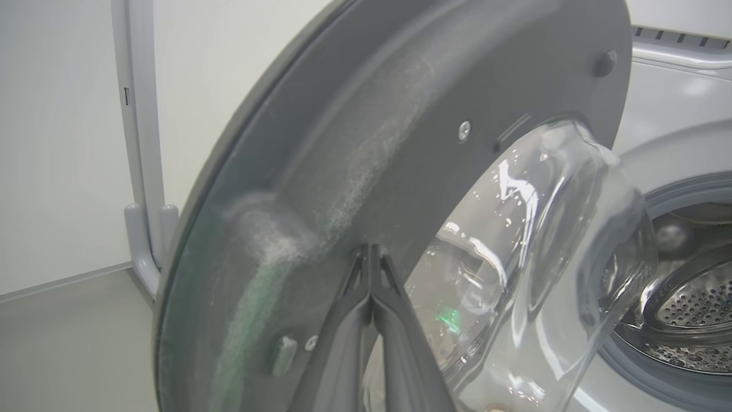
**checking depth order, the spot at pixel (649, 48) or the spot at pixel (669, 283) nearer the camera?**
the spot at pixel (649, 48)

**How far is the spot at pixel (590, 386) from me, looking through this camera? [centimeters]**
~44.4 cm

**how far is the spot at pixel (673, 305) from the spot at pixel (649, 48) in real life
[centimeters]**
~34.6 cm

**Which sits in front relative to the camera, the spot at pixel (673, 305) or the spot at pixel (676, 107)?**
the spot at pixel (676, 107)

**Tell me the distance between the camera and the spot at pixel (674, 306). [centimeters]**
~37.7 cm

